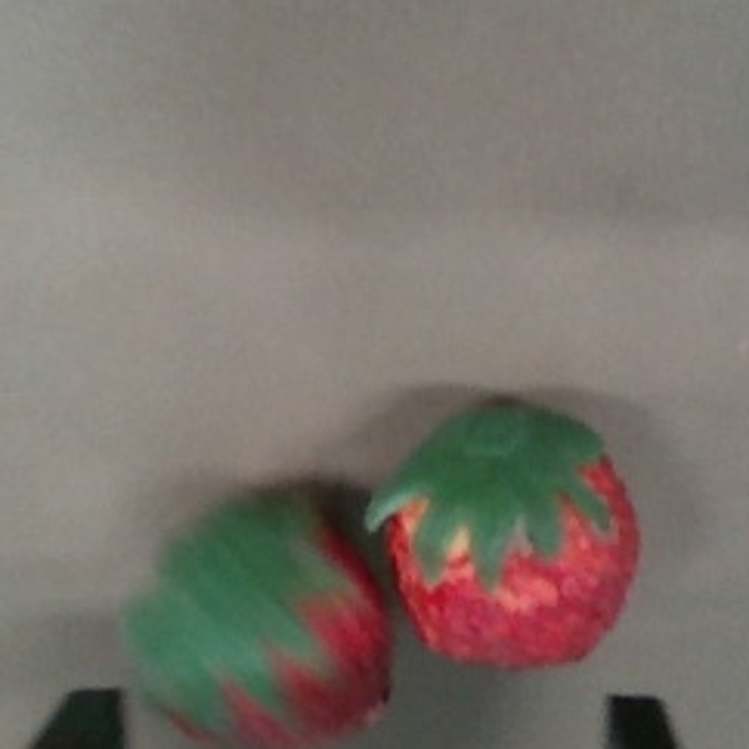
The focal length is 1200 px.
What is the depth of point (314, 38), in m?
0.141
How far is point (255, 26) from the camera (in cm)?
14.1
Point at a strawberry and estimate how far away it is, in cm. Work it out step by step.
Pixel: (512, 527)
Edge pixels: (455, 416), (567, 661)
Span in the image = √((567 − 455)² + (661 − 416)²) = 269 px
Real span ≈ 3.2 cm
Distance from the camera = focal length × real span ÷ span in the image = 1200 × 3.2 ÷ 269 = 14.3 cm
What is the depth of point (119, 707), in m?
0.155
